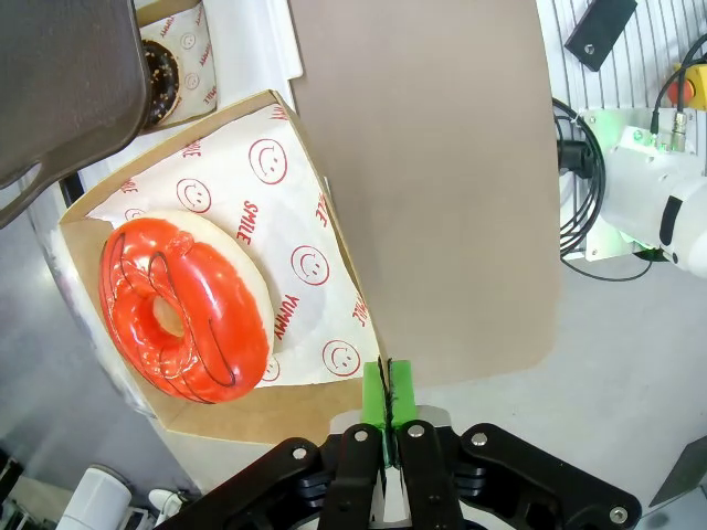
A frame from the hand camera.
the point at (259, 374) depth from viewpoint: 15 centimeters
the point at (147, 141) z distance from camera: 39 centimeters
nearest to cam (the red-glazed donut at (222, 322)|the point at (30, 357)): the red-glazed donut at (222, 322)
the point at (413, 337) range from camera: 49 centimeters
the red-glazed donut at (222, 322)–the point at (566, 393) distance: 140 centimeters
